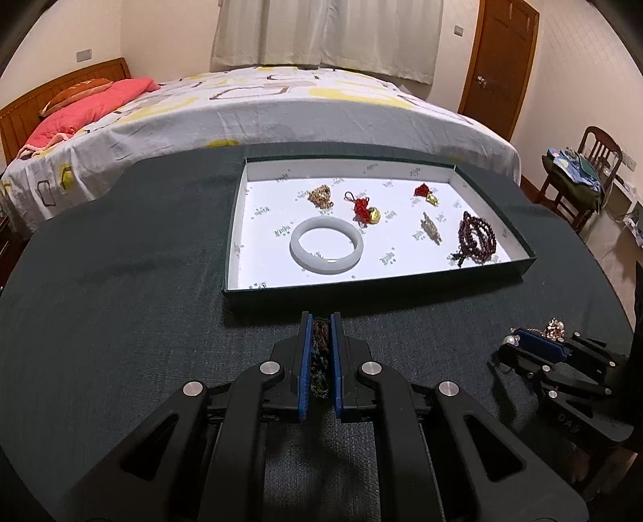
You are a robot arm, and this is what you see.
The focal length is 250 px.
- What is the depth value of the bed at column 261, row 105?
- 44.3 centimetres.
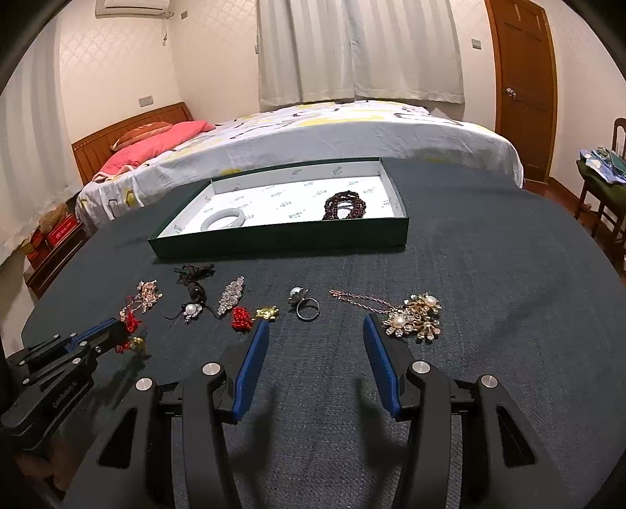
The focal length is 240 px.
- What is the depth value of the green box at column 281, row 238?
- 24.6 centimetres.
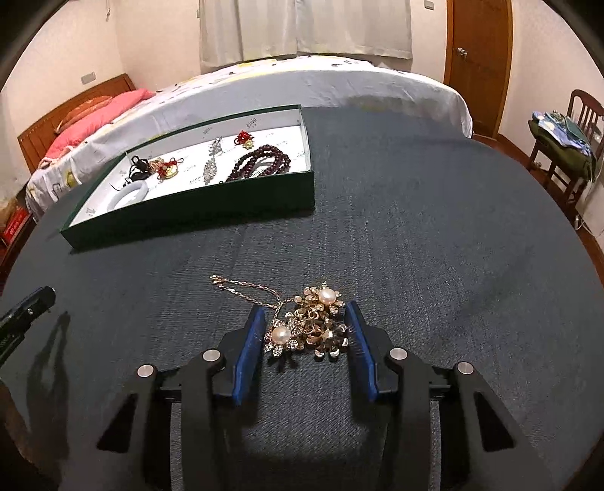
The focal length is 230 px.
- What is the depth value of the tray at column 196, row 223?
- 18.7 centimetres.
